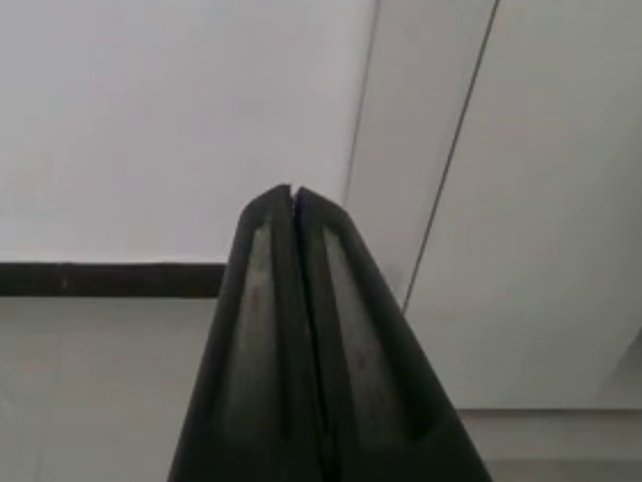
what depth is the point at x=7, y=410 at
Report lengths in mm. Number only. 908
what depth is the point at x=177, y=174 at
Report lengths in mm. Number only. 889
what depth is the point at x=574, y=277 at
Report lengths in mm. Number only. 674
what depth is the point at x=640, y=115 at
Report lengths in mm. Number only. 539
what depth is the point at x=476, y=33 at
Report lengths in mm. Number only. 485
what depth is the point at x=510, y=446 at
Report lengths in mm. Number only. 944
